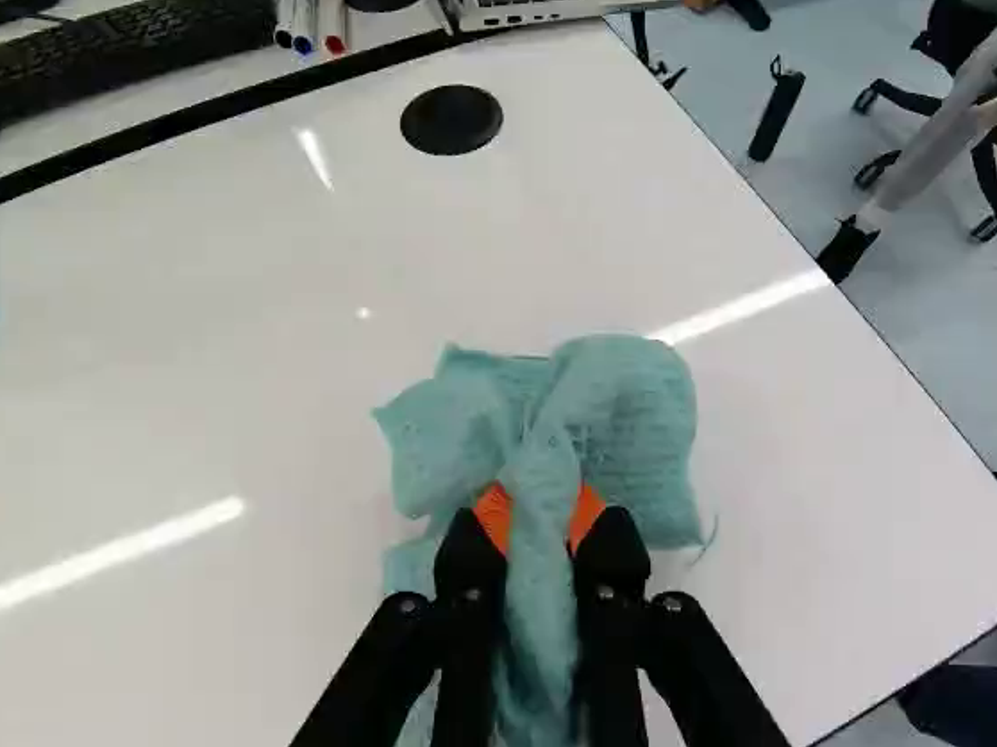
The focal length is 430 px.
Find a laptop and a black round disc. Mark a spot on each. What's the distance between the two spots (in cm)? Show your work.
Laptop: pixel (470, 4), depth ≈ 40.4 cm
Black round disc: pixel (451, 120), depth ≈ 37.3 cm
Gap across the image ≈ 13.8 cm
Depth gap = 40.4 − 37.3 = 3.1 cm
Total distance = √(gap across the image² + depth gap²) = √(13.8² + 3.1²) = 14.1 cm
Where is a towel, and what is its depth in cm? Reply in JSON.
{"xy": [601, 415], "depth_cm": 14.8}
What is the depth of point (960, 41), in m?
1.013
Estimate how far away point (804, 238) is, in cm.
134.8
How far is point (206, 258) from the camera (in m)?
0.323
